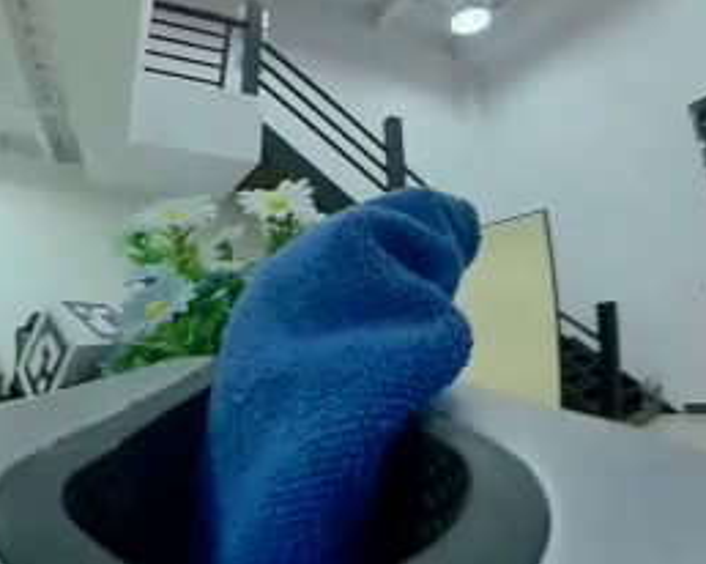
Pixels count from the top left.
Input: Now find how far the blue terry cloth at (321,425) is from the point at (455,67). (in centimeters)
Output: roughly 730.5 cm
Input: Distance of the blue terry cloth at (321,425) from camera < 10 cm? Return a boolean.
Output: True
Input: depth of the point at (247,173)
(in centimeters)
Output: Depth: 373.7 cm.
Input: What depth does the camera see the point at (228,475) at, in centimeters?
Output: Close to 8.5 cm.
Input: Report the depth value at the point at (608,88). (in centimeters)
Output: Close to 455.5 cm.
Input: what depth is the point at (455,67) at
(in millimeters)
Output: Looks like 6239 mm.
